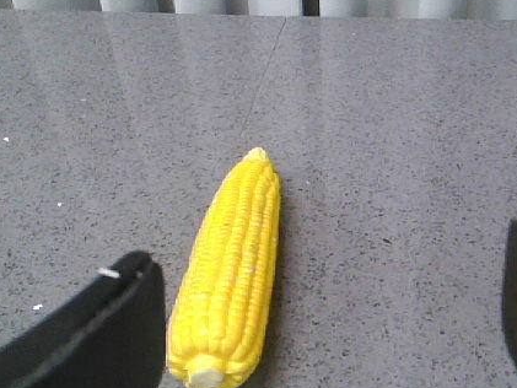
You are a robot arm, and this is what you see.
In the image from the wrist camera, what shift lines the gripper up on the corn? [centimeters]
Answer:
left by 5.4, down by 11.5
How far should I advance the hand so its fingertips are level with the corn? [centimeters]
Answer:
14.3
